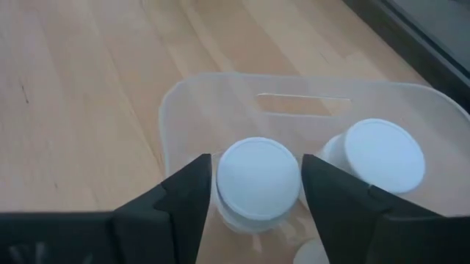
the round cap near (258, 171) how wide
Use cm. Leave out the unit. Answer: 3.4
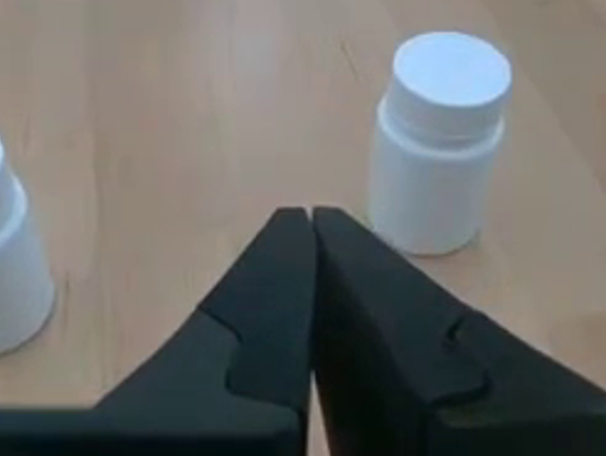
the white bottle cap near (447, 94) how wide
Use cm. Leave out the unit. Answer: 3.4
